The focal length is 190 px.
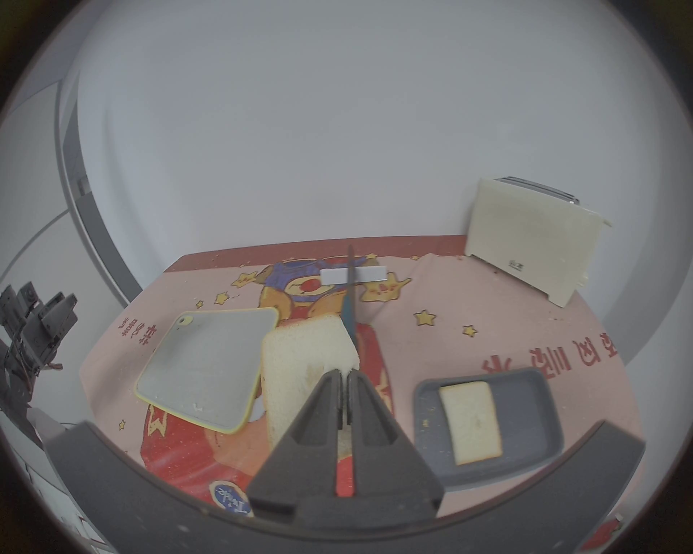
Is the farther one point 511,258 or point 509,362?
point 511,258

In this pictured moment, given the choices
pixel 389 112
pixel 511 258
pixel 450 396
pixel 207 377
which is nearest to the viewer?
pixel 450 396

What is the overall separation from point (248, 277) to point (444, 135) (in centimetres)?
52.5

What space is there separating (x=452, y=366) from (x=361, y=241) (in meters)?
0.34

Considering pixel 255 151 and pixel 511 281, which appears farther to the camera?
pixel 255 151

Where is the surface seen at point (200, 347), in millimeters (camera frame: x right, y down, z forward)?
(-238, 116, 251)

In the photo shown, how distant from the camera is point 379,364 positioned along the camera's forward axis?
206 millimetres

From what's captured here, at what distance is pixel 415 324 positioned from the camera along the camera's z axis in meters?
0.24

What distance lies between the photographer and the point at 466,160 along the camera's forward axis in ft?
1.04

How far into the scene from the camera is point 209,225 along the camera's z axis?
1.735ft

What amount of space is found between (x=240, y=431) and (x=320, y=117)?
533 millimetres

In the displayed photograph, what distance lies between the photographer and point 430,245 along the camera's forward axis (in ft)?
1.31

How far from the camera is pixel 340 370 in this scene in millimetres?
90

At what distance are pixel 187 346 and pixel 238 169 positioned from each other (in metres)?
0.43

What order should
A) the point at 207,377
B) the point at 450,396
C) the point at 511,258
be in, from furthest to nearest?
the point at 511,258 → the point at 207,377 → the point at 450,396

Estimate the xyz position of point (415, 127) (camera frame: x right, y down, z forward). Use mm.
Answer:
(138, -301, 301)

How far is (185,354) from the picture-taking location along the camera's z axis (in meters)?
0.24

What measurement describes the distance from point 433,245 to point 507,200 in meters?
0.18

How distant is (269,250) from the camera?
49.8 cm

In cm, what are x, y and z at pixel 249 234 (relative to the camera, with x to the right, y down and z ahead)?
(-29.0, -12.8, 52.4)

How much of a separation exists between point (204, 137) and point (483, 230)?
0.71 metres

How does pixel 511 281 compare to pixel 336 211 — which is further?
pixel 336 211

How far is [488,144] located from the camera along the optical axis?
28.1cm
